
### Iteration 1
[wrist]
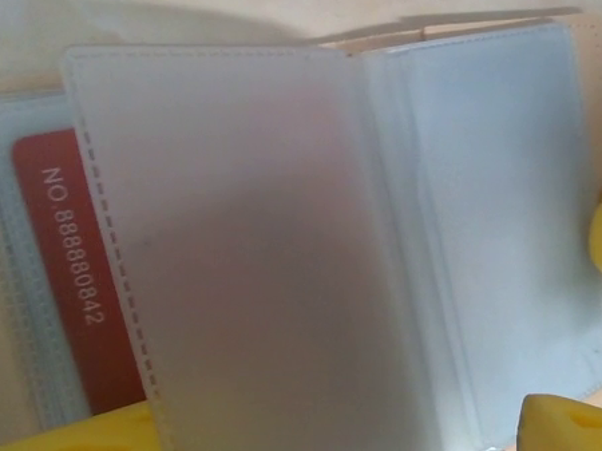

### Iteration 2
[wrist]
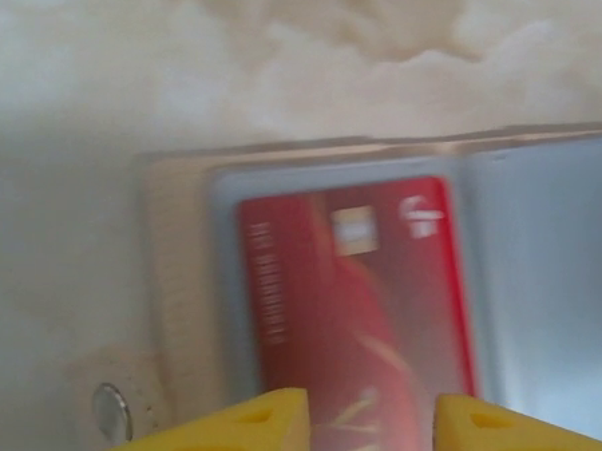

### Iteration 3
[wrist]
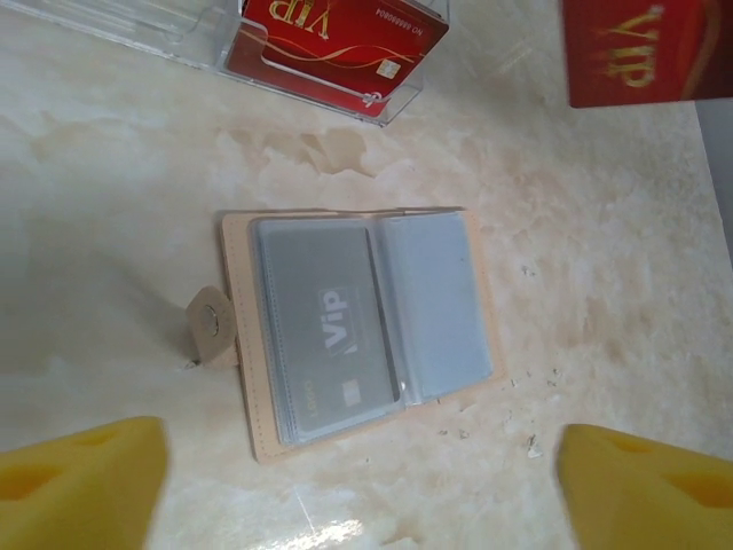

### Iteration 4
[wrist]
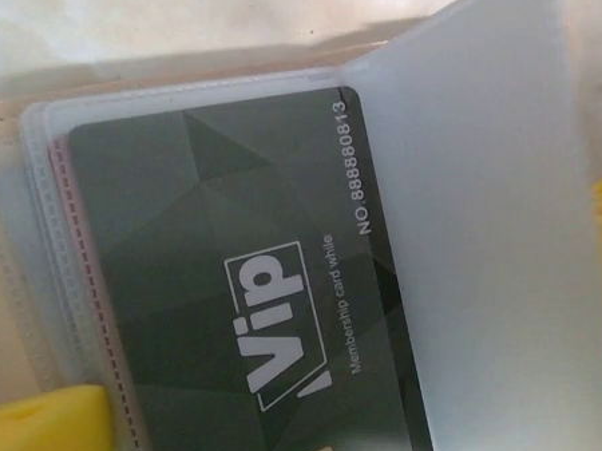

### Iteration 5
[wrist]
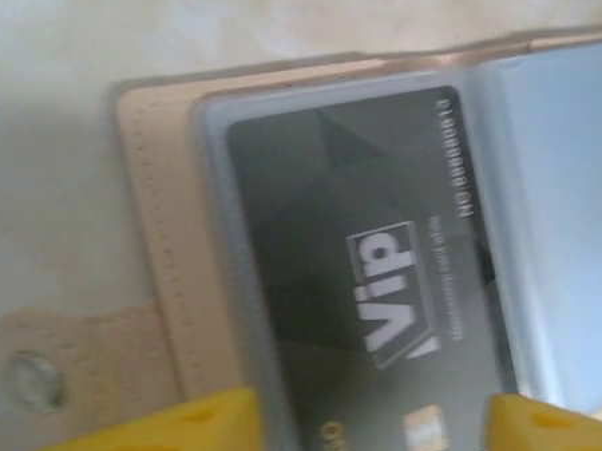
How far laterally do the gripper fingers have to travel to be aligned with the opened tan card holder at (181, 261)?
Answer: The arm's lateral step to align the jaws with the opened tan card holder at (181, 261) is 3.8cm to the left.
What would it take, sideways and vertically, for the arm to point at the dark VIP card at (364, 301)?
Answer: Depth aside, aligning with the dark VIP card at (364, 301) needs a move of 0.2cm to the left and 0.6cm up.
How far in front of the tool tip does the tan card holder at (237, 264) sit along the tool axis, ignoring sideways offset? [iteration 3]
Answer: The gripper's remaining advance to be level with the tan card holder at (237, 264) is 10.0cm.
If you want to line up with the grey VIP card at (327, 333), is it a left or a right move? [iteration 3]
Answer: Aligning the TCP with the grey VIP card at (327, 333) requires a shift to the left.
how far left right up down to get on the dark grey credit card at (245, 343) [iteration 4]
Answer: Aligning the claw with the dark grey credit card at (245, 343) in the gripper's own frame takes 2.5cm to the left and 0.6cm up.
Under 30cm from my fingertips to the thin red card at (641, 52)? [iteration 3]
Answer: yes
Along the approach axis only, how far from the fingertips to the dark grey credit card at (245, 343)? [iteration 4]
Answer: The dark grey credit card at (245, 343) lies ahead of the gripper tips, along the gripper axis, by 1.4cm.
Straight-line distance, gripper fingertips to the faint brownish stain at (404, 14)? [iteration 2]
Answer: The gap from the gripper tips to the faint brownish stain at (404, 14) is around 10.8cm.
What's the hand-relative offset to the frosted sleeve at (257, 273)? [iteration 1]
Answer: Using the gripper's own axes, the move from the fingertips to the frosted sleeve at (257, 273) is 1.6cm to the left, 3.3cm up and 0.5cm back.
